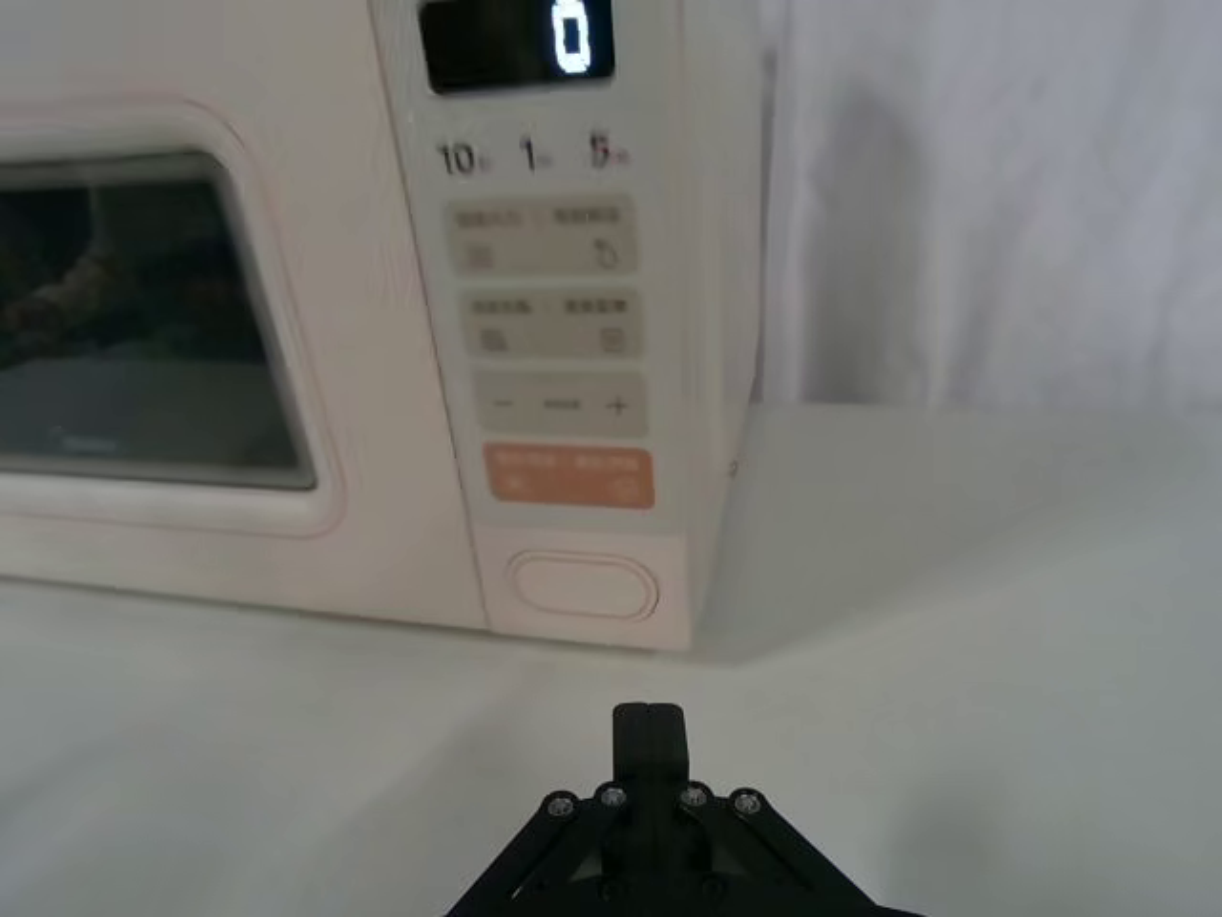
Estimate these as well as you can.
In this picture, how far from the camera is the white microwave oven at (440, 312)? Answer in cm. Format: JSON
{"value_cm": 24}
